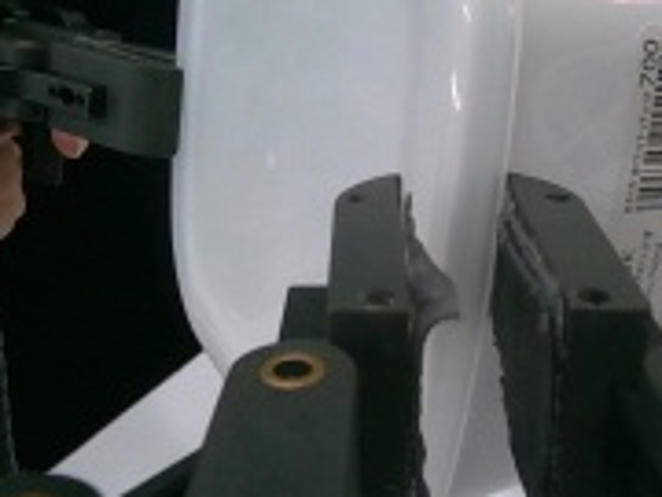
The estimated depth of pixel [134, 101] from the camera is 0.198 m.
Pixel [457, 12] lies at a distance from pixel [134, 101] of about 0.119 m.
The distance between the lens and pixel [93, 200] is 1.239 m.
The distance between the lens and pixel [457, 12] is 0.098 m.
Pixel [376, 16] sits 0.125 m from the camera.
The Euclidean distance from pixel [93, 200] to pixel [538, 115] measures 1.190 m.
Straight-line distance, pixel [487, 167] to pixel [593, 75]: 0.031 m.
